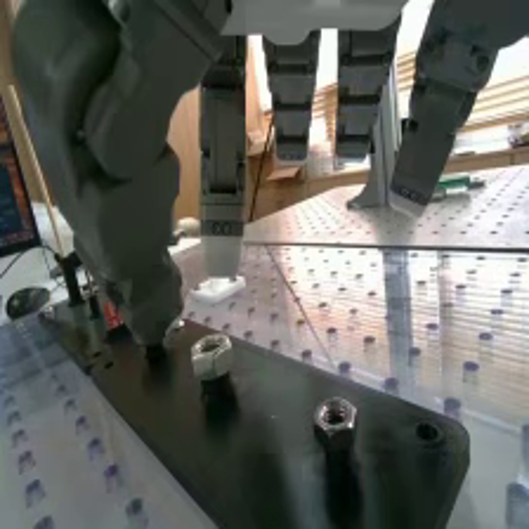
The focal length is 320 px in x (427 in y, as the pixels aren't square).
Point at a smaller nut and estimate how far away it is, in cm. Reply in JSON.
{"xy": [211, 357], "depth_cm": 14.1}
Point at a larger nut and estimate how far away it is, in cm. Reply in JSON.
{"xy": [334, 419], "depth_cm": 10.3}
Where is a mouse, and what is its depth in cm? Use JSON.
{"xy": [24, 301], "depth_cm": 63.8}
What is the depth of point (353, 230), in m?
0.396
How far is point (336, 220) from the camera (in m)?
0.461
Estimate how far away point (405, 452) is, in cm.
10.2
